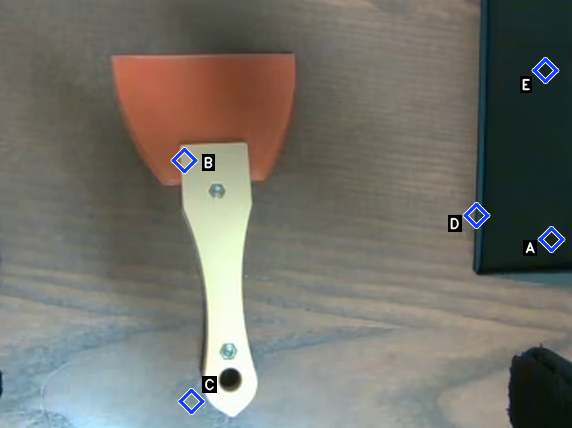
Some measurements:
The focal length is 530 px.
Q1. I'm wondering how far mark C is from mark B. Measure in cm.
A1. about 11.6 centimetres

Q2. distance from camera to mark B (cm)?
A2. about 25.5 centimetres

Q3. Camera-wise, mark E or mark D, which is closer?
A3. mark E

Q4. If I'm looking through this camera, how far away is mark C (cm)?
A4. about 25.6 centimetres

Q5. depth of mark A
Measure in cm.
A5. about 24.1 centimetres

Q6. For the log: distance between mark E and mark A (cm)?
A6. about 8.2 centimetres

